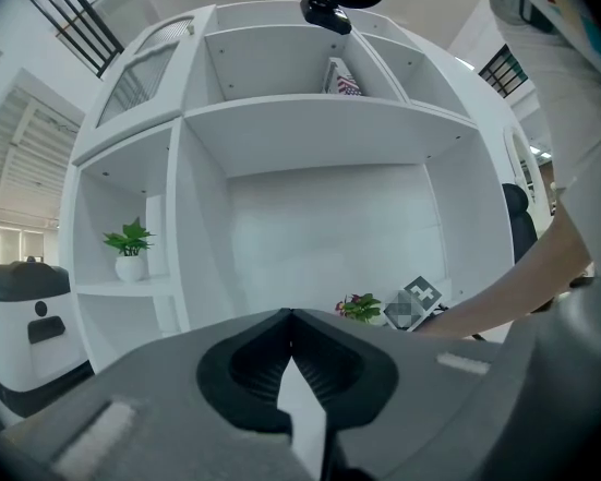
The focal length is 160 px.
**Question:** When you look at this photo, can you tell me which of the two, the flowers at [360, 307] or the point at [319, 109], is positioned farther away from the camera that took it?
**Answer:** the flowers at [360, 307]

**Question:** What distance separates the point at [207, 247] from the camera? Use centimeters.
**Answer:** 24.8 cm

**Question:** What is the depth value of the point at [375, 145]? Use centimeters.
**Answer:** 36.4 cm

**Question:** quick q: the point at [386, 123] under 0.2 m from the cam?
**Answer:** no

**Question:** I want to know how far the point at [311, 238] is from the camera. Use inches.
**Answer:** 18.8 in

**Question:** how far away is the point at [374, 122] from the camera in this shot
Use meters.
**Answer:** 0.275 m

